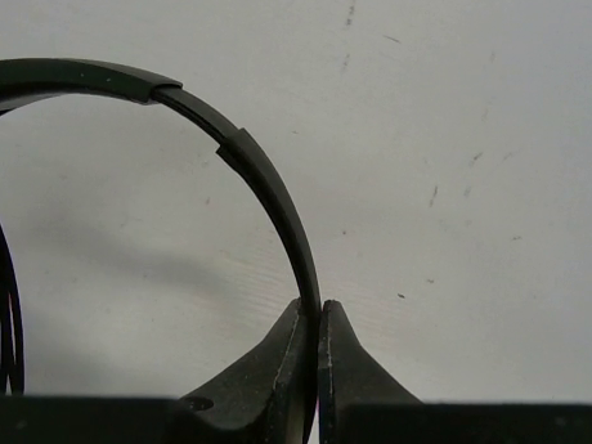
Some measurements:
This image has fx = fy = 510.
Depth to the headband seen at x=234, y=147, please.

12 cm.

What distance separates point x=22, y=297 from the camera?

27 cm.

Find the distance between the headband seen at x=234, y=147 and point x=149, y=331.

18 cm.

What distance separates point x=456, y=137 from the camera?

33 cm.

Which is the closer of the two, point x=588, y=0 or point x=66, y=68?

Point x=66, y=68.

